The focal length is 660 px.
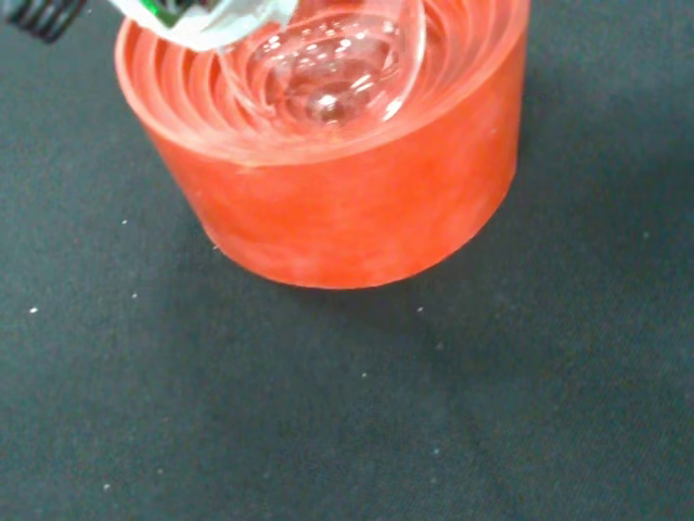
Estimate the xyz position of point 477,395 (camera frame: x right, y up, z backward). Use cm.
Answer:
(2.8, -3.0, -14.8)

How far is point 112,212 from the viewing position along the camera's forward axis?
19.5 cm

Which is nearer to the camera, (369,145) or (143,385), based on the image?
(369,145)

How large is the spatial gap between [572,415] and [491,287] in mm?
35

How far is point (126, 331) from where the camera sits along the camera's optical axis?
171mm

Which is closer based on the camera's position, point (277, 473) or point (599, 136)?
point (277, 473)

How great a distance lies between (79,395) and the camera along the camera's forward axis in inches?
6.44

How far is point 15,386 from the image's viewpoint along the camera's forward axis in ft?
0.551

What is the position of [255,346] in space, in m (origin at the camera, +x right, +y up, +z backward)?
(-0.023, -0.021, -0.163)

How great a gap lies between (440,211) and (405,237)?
0.033 feet

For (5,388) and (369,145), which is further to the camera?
(5,388)

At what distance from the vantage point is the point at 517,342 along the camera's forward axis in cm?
15.3

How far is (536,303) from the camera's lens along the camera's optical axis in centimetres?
15.7

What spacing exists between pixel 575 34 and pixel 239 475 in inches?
6.30

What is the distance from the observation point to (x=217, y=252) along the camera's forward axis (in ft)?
0.593

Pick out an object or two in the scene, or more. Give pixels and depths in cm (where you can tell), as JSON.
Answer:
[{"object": "glass bulb", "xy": [326, 65]}, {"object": "stand", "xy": [347, 206], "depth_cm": 14.0}]

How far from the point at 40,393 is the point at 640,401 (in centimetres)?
14.0

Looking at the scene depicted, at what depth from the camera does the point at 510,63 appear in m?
0.137
